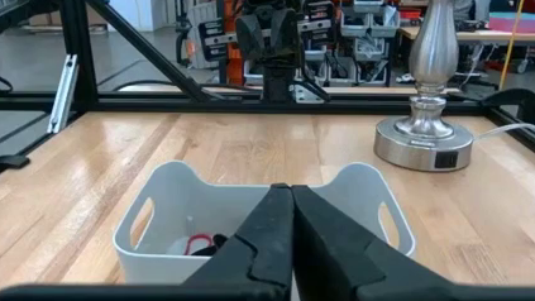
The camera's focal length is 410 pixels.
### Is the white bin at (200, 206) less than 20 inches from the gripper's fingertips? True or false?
True

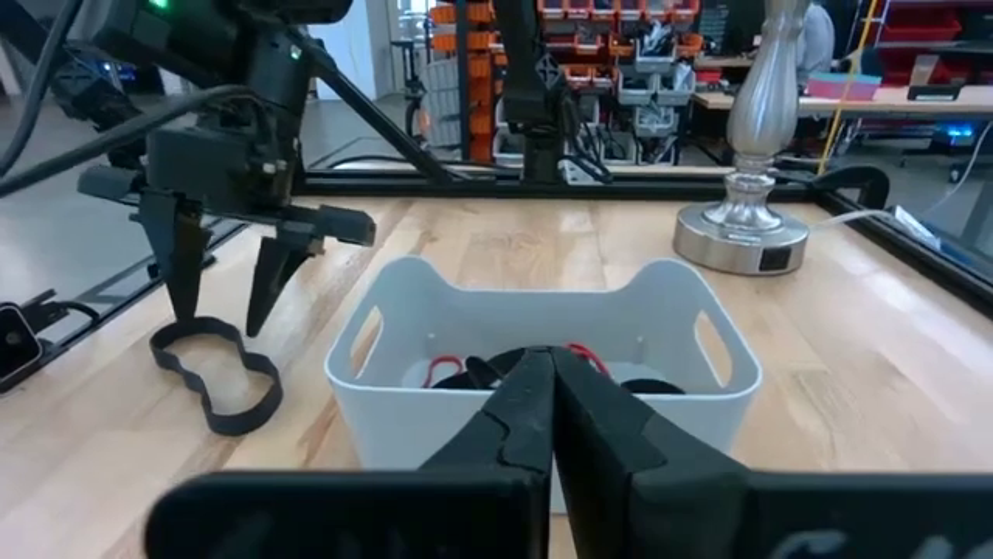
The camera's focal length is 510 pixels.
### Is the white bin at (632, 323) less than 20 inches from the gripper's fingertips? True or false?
True

